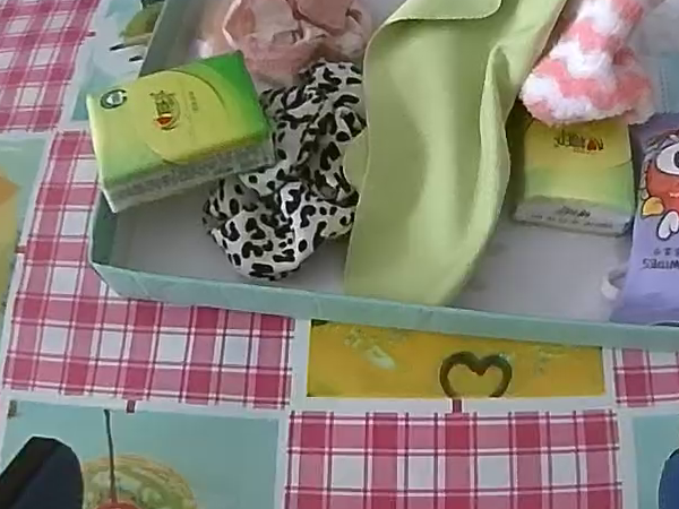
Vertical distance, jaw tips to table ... 11.7cm
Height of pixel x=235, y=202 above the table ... 2.1cm
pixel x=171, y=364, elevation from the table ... 0.0cm
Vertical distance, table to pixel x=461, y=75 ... 4.0cm
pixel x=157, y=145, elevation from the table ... 5.5cm
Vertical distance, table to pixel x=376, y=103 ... 3.1cm
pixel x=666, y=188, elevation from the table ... 2.8cm
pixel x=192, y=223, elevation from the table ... 0.0cm
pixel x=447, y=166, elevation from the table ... 2.8cm
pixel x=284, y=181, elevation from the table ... 3.0cm
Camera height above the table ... 24.9cm
